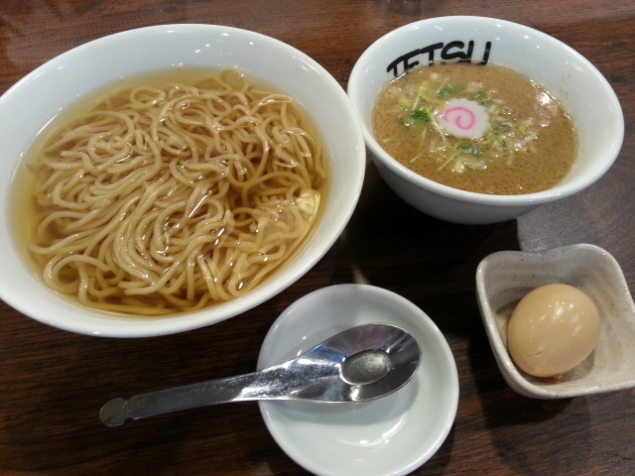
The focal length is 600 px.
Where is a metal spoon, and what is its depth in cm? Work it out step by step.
Pixel: (296, 378)
Opposite edges: (99, 414), (418, 351)
Span in pixels = √((418 - 99)² + (414 - 351)²) = 325 px
Real span ≈ 16.8 cm
Distance from the camera = focal length · real span / span in pixels = 600 · 16.8 / 325 = 31.0 cm
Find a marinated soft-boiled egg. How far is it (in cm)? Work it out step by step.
Pixel: (553, 330)
Opposite edges: (517, 365), (586, 296)
Span in pixels = √((586 - 517)² + (365 - 296)²) = 98 px
Real span ≈ 5.0 cm
Distance from the camera = focal length · real span / span in pixels = 600 · 5.0 / 98 = 30.6 cm
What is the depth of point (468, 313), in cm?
34.1
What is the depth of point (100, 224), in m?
0.333
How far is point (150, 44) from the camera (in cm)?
35.7
